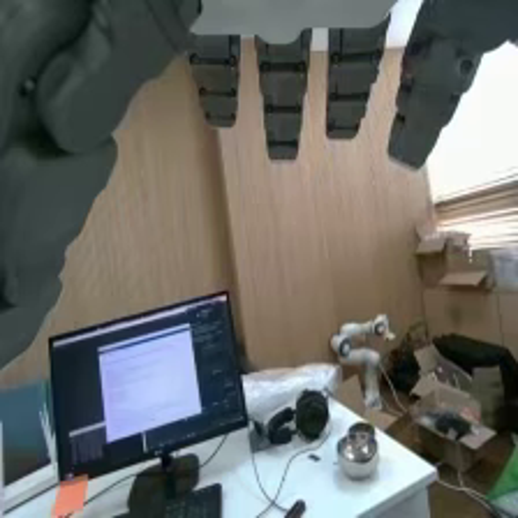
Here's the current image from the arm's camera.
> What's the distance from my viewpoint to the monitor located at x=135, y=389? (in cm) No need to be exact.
94 cm or so.
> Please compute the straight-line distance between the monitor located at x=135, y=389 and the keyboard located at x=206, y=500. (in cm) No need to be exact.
Around 32 cm, point to point.
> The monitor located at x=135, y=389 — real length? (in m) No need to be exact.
0.52 m.
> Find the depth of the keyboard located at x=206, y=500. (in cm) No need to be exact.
It's roughly 82 cm from the lens.
